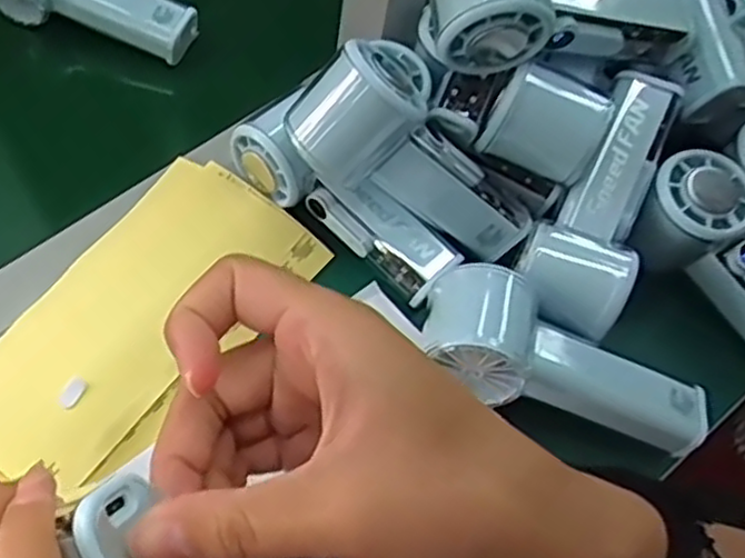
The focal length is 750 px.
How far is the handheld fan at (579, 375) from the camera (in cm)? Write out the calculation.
Endpoints: (428, 292), (685, 454)
Actual size ≈ 16.2 cm
Size in the image = sqrt((685 - 428)^2 + (454 - 292)^2) = 304 px
Distance from the camera = focal length * actual size / size in the image = 750 * 16.2 / 304 = 40.0 cm
